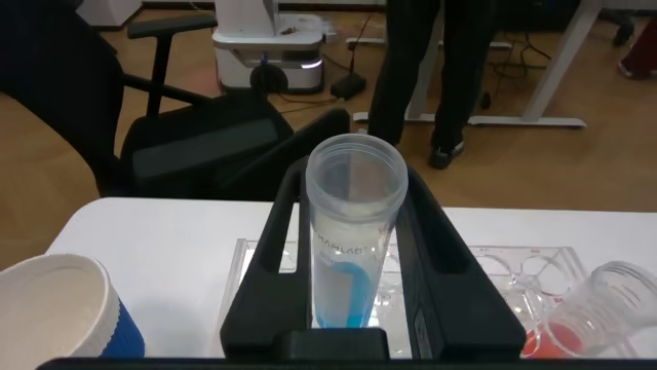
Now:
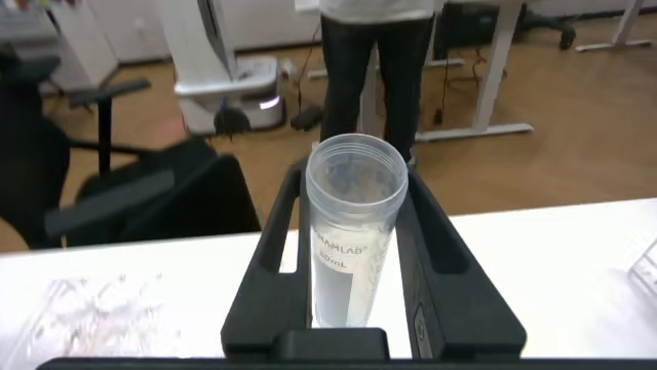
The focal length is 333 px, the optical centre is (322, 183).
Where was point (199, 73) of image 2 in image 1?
[241, 23]
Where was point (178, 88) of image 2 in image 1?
[217, 37]
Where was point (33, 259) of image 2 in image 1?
[149, 207]
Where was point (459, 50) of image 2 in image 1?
[506, 34]
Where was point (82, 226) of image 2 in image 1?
[177, 173]
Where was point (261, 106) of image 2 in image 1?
[301, 67]
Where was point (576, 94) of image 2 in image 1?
[630, 94]
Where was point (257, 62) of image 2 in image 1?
[302, 18]
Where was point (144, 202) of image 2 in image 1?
[244, 154]
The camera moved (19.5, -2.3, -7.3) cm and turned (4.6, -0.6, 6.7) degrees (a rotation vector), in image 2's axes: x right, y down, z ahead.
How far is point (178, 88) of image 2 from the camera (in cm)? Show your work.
Same point in image 1: (217, 37)
Lens distortion: small
Without the rotation = (217, 37) rotated by (-4.6, 0.6, -6.7) degrees = (210, 81)
Shift in x = 210 − 178 = 32 px
Pixels from centre = 210 − 322 = -112 px
Depth = (focal length × move right − pixels from centre × move ahead) / shift = (333 × 19.5 − (-112) × (-7.3)) / 32 = (6493.5 − 817.6) / 32 = 5675.9 / 32 = 177.4 cm
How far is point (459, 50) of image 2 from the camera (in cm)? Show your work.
Same point in image 1: (506, 34)
Lens distortion: small
Without the rotation = (506, 34) rotated by (-4.6, 0.6, -6.7) degrees = (488, 45)
Shift in x = 488 − 459 = 29 px
Pixels from centre = 488 − 322 = 166 px
Depth = (focal length × move right − pixels from centre × move ahead) / shift = (333 × 19.5 − 166 × (-7.3)) / 29 = (6493.5 − (-1211.8)) / 29 = 7705.3 / 29 = 265.7 cm
